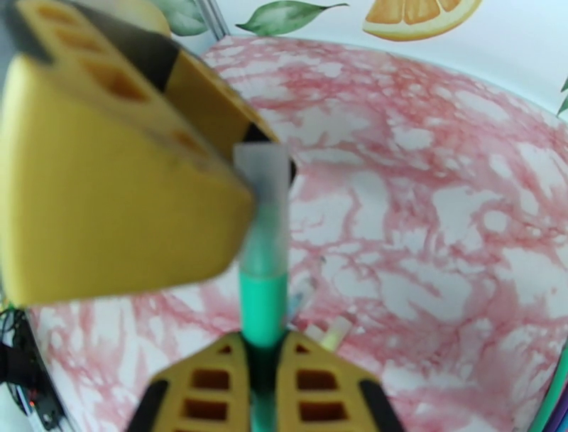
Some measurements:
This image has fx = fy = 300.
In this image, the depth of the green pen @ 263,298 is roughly 0.076 m.
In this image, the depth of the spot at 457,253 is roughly 0.221 m.
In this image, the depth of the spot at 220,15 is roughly 0.601 m.
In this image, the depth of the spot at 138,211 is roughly 0.032 m.
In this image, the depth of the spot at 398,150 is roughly 0.300 m.
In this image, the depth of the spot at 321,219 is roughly 0.285 m.
